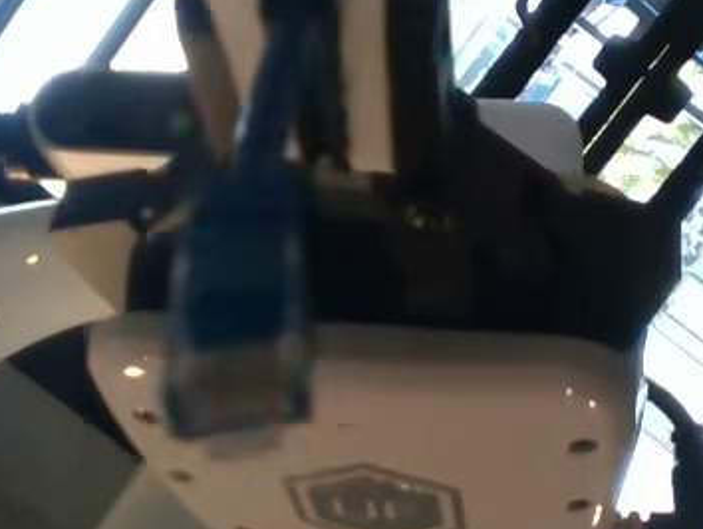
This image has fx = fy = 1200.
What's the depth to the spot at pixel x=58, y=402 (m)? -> 2.398 m
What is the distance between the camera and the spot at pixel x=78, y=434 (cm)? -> 242.6 cm
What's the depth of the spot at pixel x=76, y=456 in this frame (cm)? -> 244.3 cm
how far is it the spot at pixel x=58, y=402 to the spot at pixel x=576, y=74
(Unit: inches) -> 51.0 in
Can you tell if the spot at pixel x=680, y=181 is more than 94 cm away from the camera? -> yep
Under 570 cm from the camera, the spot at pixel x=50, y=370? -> yep
